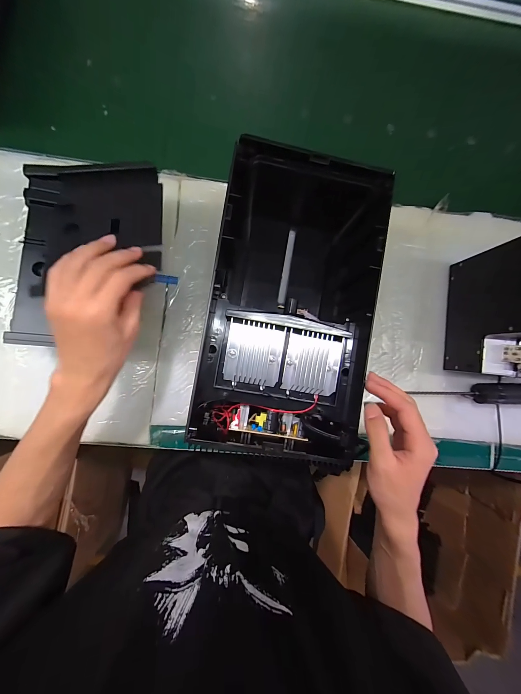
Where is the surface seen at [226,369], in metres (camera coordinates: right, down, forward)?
(-0.042, 0.028, 0.342)

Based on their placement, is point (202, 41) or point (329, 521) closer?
point (202, 41)

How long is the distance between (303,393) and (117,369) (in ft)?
0.709

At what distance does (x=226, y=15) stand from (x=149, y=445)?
71.2cm

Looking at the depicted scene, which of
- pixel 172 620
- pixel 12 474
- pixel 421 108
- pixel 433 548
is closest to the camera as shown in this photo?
pixel 172 620

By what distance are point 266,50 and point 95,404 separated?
618mm

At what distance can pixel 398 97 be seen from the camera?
1.694 ft

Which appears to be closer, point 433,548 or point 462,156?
point 462,156

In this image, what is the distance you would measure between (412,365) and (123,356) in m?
0.439

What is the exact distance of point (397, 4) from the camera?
1.523 feet

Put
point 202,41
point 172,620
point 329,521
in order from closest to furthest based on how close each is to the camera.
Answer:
point 172,620
point 202,41
point 329,521

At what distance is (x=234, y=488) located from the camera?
1.436ft

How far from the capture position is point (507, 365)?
0.398 metres

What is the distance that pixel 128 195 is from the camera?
34.0 cm

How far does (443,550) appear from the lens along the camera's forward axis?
106.0cm

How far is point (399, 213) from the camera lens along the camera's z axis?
46.6 cm

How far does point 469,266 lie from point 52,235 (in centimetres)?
57.5

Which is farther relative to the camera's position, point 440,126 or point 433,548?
point 433,548

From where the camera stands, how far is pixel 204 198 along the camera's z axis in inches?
17.60

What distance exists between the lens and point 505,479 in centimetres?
89.1

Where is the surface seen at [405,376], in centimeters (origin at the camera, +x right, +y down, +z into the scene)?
(24.4, 5.0, 46.3)

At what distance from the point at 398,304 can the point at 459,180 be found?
33.0 centimetres

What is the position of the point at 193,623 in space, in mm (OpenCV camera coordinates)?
(-52, 214, 213)
